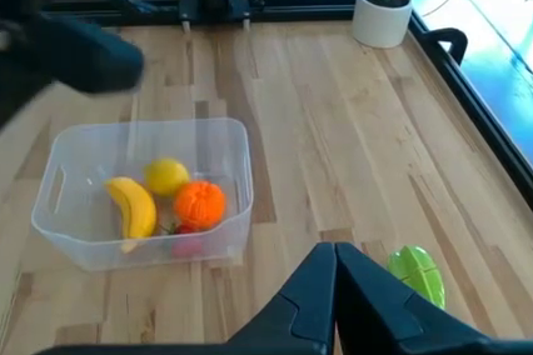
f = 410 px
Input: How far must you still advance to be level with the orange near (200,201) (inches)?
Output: 11.9in
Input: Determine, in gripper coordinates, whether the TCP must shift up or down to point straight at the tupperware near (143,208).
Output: down
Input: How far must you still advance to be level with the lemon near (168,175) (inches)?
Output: 13.0in
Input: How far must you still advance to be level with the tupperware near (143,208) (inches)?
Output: 11.6in
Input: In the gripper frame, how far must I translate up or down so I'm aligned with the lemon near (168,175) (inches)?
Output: 3.4in down
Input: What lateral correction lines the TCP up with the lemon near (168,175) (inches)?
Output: 6.0in left
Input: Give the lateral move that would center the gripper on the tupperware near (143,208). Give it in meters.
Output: 0.171m left
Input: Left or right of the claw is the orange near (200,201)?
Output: left
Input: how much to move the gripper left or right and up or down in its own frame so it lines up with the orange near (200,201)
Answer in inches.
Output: 4.4in left / 4.2in down
